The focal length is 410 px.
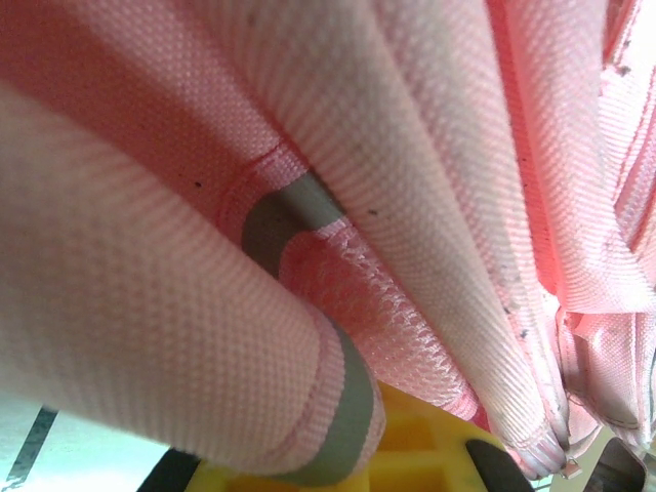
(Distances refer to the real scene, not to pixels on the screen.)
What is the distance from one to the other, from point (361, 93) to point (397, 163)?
0.038ft

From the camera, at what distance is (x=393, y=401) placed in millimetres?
75

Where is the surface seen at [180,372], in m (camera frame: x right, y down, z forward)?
(-0.016, 0.014, 0.044)

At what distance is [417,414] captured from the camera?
0.234 ft

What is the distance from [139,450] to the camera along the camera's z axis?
0.359 ft

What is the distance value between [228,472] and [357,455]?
0.060ft

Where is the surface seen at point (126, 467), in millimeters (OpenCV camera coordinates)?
(-53, 59, 108)

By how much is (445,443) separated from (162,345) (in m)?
0.04

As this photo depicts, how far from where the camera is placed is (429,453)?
0.06 metres

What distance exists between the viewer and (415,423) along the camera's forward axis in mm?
70

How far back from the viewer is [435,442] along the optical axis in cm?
6.3

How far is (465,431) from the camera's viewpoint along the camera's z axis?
6.6cm

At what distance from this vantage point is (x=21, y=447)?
3.51 inches

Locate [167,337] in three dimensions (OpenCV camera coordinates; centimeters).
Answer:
(-1.7, 1.0, 4.3)

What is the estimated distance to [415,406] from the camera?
7.4 cm
